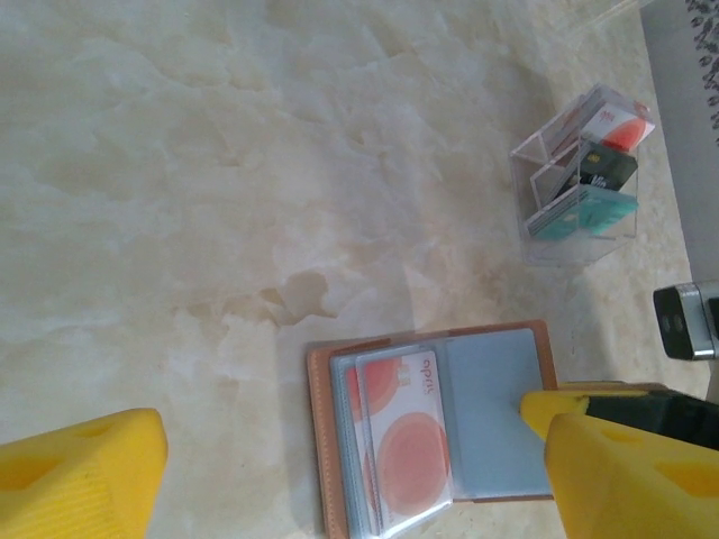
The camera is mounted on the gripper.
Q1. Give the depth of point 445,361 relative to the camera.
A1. 0.269 meters

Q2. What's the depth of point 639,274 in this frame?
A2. 0.483 meters

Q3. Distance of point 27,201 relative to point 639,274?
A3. 0.544 meters

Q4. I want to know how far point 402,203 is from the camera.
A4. 0.289 meters

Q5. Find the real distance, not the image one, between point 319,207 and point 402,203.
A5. 0.065 meters

